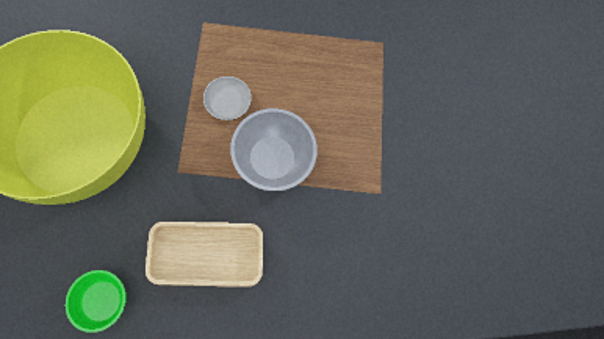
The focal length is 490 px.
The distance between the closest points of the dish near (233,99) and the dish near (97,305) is 9.2 in.
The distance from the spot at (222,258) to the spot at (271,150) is 6.1 in.
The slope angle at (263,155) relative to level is 0 deg.
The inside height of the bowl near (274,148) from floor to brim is 1.5 in.
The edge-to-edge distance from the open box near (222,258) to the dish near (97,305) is 1.1 in.
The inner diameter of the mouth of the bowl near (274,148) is 4.0 in.
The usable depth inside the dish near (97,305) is 0.9 in.
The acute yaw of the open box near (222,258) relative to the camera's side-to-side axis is 0 deg.
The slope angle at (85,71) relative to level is 66 deg.
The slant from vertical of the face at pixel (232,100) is 90 deg.
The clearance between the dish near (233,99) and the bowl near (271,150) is 0.9 in.
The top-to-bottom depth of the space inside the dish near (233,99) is 0.4 in.
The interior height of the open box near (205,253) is 0.9 in.
